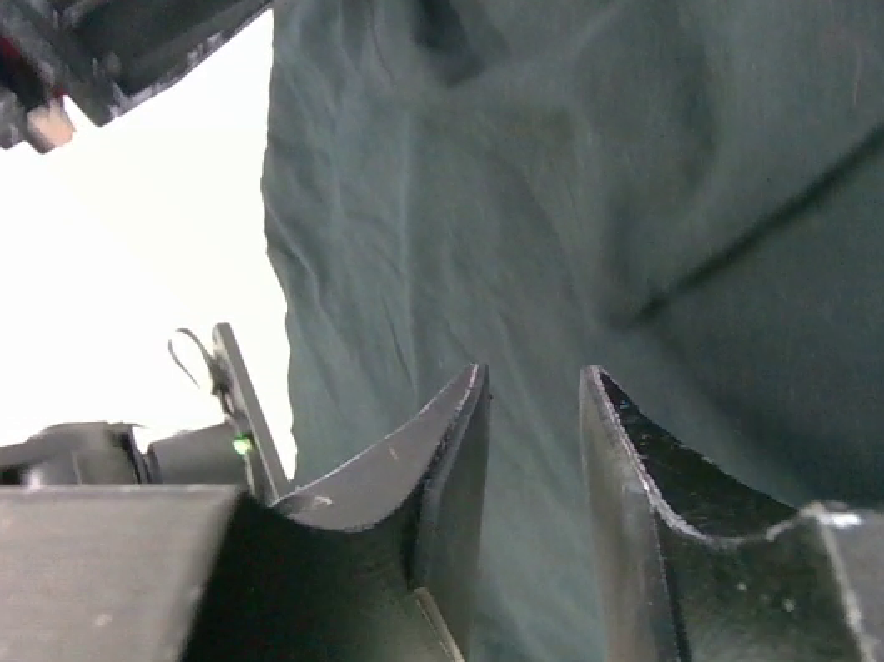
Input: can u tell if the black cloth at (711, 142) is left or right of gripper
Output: Right.
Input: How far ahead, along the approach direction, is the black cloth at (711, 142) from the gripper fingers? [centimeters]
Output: Approx. 2.9 centimeters.
